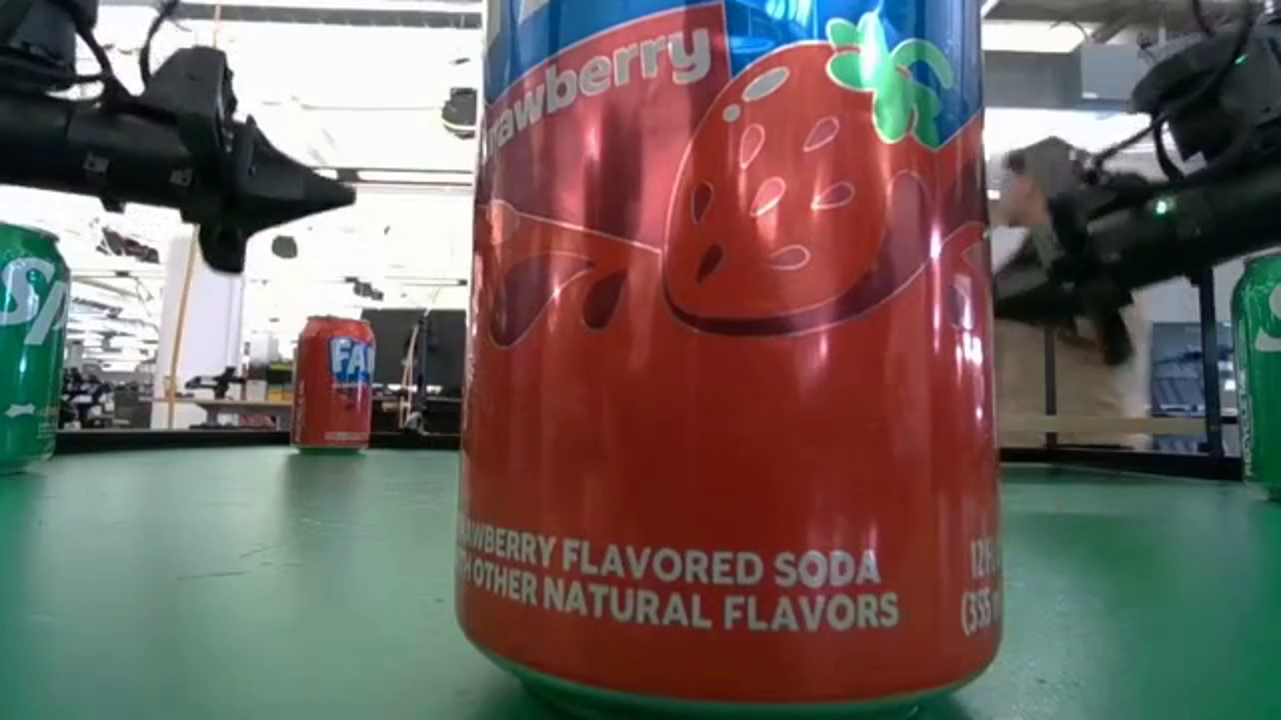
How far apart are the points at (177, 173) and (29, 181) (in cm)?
7.9
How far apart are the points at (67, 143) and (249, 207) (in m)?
0.097
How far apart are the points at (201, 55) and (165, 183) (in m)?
0.090
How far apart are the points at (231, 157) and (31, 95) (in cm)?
10.8
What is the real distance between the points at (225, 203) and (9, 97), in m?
0.115
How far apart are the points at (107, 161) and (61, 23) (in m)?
0.087
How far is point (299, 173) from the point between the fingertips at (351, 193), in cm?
3.6
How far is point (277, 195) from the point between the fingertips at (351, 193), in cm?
5.3
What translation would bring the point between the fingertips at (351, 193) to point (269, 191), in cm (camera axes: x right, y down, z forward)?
-3.4, 1.0, -4.6
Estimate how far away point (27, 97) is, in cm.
38.1
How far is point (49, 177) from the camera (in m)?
0.388
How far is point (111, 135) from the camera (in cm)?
39.1
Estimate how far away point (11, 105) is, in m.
0.373
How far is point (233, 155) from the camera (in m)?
0.412
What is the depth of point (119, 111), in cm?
40.2
